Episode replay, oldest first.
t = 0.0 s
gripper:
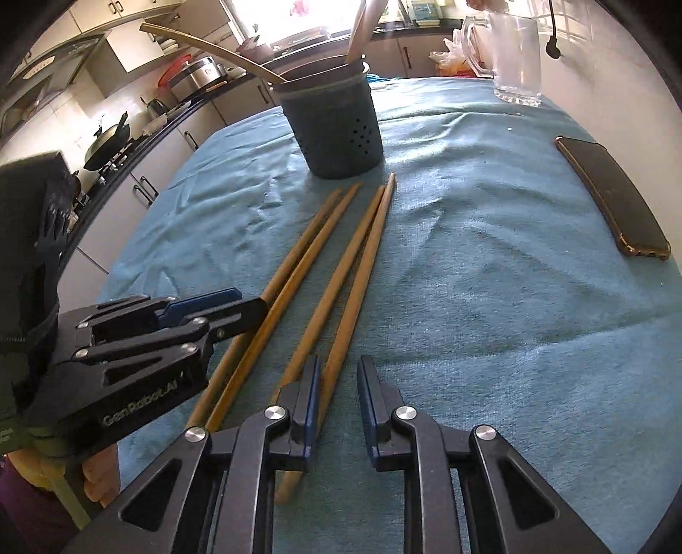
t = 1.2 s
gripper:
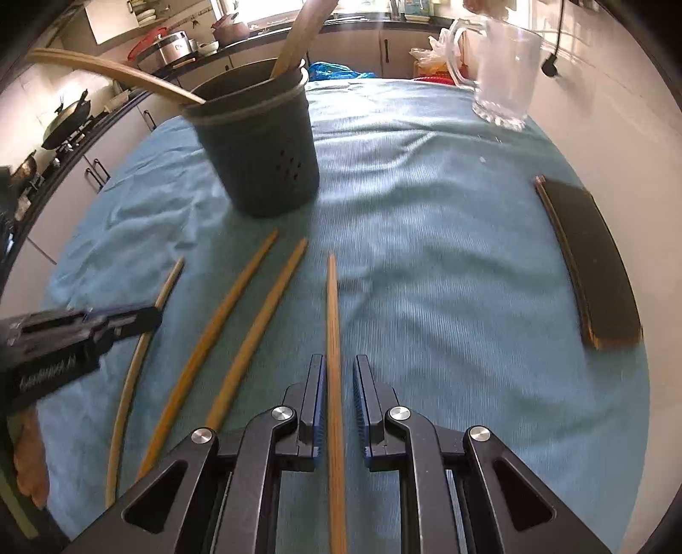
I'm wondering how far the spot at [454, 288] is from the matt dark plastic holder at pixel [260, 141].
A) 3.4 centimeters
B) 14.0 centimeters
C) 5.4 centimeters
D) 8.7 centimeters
B
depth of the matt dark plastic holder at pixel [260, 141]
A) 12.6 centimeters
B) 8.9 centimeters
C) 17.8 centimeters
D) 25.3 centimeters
A
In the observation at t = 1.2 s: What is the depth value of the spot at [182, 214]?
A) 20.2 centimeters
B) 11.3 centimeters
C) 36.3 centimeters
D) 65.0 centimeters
A
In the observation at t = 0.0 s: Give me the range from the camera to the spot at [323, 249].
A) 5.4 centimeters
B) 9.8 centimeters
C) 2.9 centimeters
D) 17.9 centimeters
D
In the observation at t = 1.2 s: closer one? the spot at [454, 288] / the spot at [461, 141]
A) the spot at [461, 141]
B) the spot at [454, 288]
B
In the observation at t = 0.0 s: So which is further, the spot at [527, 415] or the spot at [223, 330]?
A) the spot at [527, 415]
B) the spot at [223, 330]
B
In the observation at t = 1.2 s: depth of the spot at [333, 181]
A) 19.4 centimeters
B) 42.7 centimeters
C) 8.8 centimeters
A
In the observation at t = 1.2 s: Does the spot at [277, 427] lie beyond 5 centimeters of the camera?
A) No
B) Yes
B
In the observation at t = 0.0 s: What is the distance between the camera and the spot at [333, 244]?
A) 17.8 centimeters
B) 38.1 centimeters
A
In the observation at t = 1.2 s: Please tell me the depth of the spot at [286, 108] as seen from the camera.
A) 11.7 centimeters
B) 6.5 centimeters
A
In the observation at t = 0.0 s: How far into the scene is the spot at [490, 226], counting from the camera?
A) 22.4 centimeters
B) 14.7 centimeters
B
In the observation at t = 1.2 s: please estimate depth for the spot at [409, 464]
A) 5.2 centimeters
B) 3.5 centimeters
A
